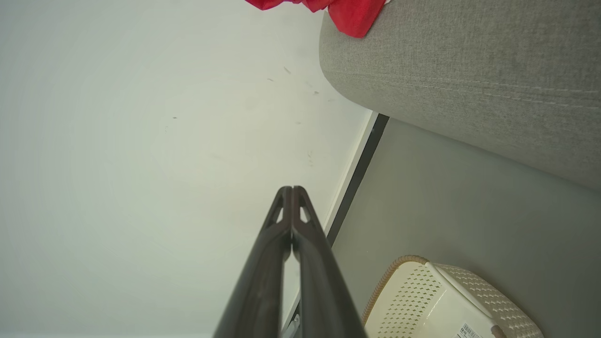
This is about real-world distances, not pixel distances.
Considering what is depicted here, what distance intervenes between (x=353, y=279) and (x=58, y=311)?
1.071m

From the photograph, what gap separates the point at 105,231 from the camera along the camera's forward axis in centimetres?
66.6

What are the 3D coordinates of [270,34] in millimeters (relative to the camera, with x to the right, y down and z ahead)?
(-73, -358, 524)

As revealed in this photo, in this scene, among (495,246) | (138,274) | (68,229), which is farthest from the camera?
(138,274)

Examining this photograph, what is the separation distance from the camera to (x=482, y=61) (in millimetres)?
150

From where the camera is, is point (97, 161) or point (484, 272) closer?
point (484, 272)

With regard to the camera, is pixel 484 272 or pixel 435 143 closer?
pixel 484 272

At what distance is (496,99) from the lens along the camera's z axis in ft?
0.507

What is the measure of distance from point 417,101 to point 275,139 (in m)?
0.458

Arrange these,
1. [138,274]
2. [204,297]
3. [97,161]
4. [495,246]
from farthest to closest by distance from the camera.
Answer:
[204,297], [138,274], [97,161], [495,246]

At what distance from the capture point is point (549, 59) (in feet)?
0.379

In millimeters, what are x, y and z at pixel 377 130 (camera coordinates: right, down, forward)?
(231, -176, 691)

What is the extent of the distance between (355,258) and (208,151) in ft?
1.886

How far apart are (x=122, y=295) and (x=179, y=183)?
526 mm

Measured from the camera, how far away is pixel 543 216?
1.138 ft

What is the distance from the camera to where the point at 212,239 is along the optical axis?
0.770 meters

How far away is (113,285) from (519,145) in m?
1.094

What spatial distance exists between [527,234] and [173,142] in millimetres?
776

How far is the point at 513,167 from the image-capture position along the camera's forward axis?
0.395 metres

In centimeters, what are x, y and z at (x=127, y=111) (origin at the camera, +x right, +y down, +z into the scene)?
(-42.0, -18.4, 53.4)

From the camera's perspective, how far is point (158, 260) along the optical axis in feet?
2.513

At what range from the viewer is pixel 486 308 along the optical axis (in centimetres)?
31.7
